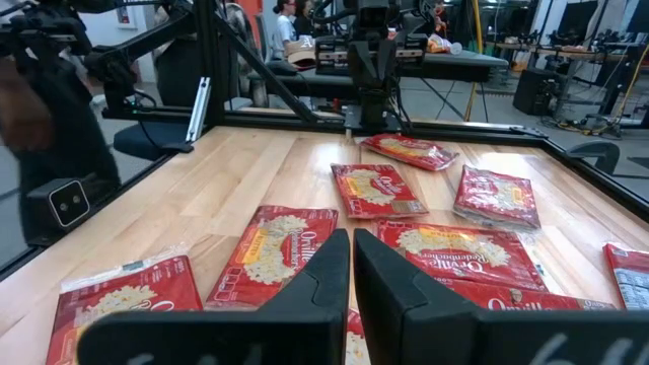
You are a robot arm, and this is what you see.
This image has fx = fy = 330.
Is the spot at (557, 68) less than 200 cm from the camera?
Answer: nope
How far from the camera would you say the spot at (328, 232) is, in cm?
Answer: Somewhere near 36.2 cm.
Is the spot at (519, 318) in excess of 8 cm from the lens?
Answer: nope
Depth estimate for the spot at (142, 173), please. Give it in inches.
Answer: The depth is 19.8 in.
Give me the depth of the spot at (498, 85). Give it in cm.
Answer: It's 540.0 cm away.
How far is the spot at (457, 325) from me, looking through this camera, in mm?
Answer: Close to 42 mm.
